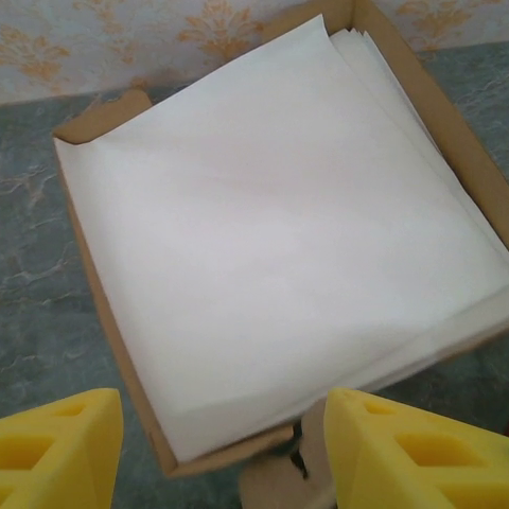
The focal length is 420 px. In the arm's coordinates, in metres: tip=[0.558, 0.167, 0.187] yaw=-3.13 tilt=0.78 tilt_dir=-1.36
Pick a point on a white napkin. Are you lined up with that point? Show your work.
White napkin: pixel (288, 246)
Going straight down, the gripper lands at: (269, 393)
Gap right in the picture ≈ 0.013 m
Gap up in the picture ≈ 0.078 m
Picture right, in the arm's axes = (cos(yaw), sin(yaw)) = (cos(-3.13), sin(-3.13)) = (-1.000, -0.012)
Picture up, in the arm's axes = (-sin(yaw), cos(yaw)) = (0.012, -1.000)
Move = gap right * picture right + gap up * picture up = 0.013 * (-1.000, -0.012) + 0.078 * (0.012, -1.000) = (-0.012, -0.078) m
New position = tip + move = (0.558, 0.167) + (-0.012, -0.078) = (0.546, 0.089) m
Distance to move = sqrt((-0.012)^2 + (-0.078)^2) = 0.079 m
Lined up (within 0.02 m)? 0.079 >= 0.02, so no
